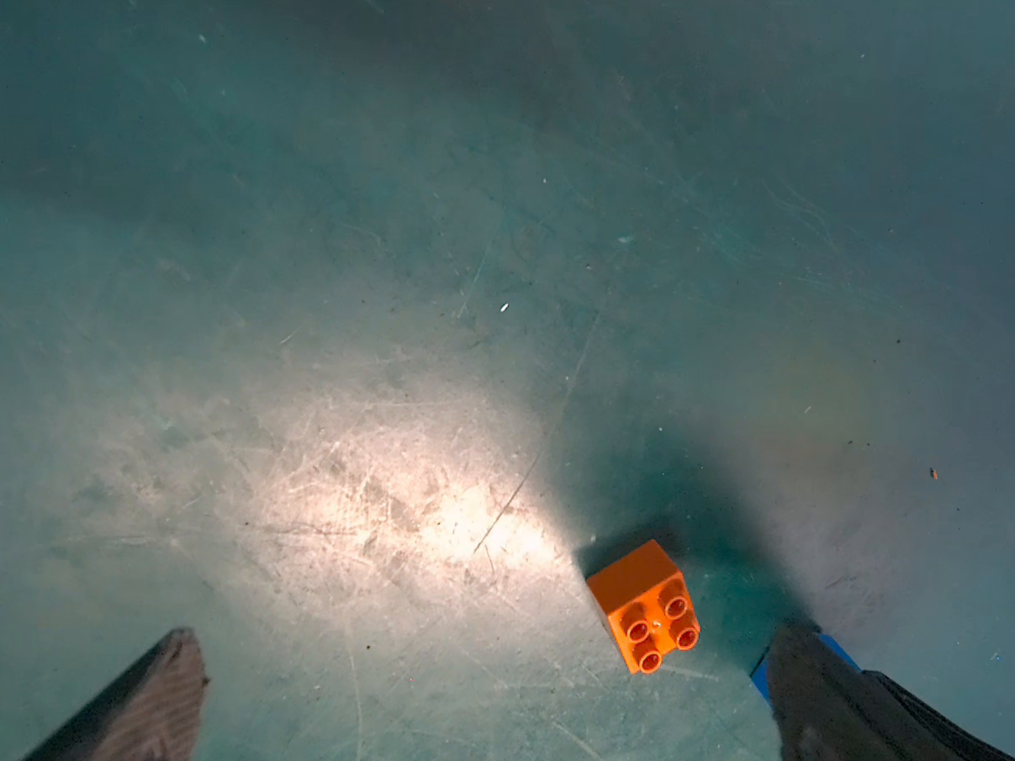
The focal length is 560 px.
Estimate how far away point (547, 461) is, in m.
0.201
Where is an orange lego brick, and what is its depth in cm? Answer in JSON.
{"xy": [642, 596], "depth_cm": 20.6}
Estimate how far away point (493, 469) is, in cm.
19.6
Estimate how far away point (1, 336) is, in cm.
14.8
